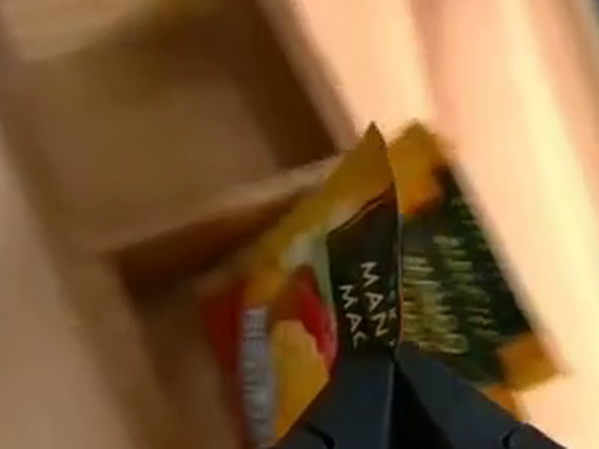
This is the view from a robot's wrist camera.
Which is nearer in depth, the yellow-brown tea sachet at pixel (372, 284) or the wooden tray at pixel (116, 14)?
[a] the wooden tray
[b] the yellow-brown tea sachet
b
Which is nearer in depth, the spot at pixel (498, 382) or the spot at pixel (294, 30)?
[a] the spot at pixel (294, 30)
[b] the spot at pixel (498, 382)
b
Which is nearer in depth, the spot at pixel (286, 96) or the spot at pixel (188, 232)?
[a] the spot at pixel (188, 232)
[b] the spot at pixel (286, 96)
a
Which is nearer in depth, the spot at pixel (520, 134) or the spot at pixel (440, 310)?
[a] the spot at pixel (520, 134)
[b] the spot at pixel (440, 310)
b
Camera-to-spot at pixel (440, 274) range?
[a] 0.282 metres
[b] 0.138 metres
b
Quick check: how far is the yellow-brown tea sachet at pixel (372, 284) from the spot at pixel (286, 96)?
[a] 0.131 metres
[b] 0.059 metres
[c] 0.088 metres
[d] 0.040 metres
c
